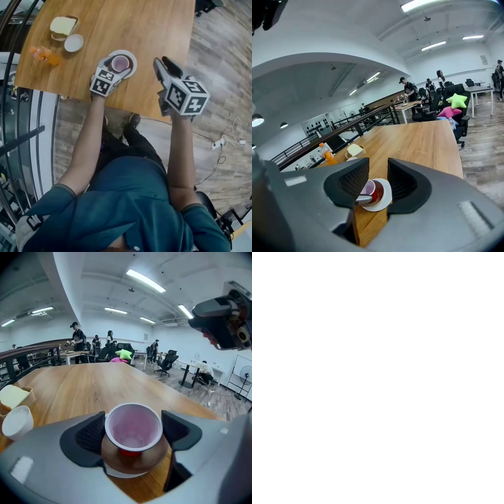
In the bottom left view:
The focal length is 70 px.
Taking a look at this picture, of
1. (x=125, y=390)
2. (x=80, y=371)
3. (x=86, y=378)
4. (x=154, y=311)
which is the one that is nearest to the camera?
(x=125, y=390)

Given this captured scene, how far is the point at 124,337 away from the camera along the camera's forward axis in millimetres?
5242

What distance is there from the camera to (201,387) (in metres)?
1.875

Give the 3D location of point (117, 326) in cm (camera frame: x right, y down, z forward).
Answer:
(-72.5, -370.6, 467.4)

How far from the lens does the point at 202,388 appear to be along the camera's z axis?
180.0cm

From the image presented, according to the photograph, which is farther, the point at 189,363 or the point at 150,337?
the point at 150,337

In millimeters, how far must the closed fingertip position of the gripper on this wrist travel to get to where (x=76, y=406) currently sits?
211

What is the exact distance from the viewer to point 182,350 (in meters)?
3.782

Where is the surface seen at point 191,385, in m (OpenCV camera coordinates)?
(2.200, 0.288, 1.934)

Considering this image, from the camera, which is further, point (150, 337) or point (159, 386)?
point (150, 337)

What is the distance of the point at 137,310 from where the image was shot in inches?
140.07

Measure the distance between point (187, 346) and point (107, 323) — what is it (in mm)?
5455

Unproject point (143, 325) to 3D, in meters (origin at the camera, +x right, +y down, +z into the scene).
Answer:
(1.363, -4.385, 5.270)

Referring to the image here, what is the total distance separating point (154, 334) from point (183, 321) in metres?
2.838

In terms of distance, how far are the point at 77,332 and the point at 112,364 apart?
2339mm

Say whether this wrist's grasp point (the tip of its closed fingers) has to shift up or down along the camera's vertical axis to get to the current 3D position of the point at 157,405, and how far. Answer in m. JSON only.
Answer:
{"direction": "down", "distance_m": 0.046}

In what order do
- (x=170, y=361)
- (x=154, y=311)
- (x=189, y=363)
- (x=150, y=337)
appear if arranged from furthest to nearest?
(x=150, y=337) > (x=154, y=311) > (x=170, y=361) > (x=189, y=363)

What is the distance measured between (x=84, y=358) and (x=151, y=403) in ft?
8.535

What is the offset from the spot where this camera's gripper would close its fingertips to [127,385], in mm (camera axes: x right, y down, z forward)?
(-13, -16, 259)

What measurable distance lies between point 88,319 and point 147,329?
15.206 feet

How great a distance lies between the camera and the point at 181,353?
12.689 feet

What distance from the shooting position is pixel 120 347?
1661mm

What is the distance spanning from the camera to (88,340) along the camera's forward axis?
14.500ft

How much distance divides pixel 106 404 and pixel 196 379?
373.0 centimetres

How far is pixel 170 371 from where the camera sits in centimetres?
334.9

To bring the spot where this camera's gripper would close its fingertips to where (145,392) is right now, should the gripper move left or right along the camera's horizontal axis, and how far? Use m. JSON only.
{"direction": "right", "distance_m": 0.065}

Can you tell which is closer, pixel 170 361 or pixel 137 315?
pixel 170 361
